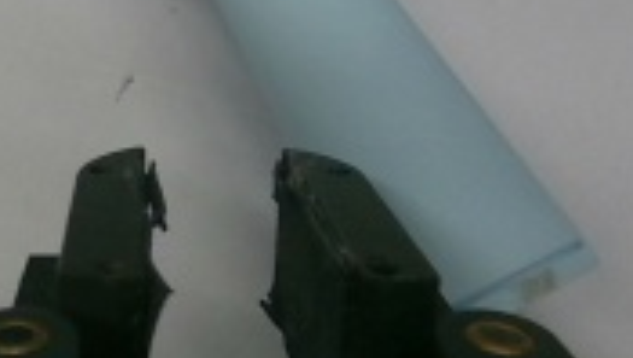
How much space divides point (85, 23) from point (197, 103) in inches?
1.13

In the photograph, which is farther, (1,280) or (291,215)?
(1,280)

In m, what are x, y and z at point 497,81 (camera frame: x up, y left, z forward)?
(0.018, -0.031, 0.151)

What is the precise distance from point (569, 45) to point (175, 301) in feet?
0.28

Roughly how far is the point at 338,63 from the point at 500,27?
2.02 inches

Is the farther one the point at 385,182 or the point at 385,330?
the point at 385,182

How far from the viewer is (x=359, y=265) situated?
0.07m

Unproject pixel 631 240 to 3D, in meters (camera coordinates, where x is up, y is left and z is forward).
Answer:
(-0.010, -0.050, 0.142)

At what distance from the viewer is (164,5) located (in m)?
0.15

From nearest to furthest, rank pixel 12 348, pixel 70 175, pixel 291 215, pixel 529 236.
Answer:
pixel 12 348, pixel 291 215, pixel 529 236, pixel 70 175

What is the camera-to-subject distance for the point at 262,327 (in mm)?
130

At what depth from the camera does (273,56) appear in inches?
4.69

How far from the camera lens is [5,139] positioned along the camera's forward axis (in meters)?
0.14

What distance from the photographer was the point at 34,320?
0.227 feet

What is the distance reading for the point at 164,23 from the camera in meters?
0.15

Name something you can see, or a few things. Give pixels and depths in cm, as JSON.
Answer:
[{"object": "handle", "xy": [359, 74], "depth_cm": 11.5}]

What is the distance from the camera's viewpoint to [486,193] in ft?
0.37

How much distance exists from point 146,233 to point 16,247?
0.191 feet
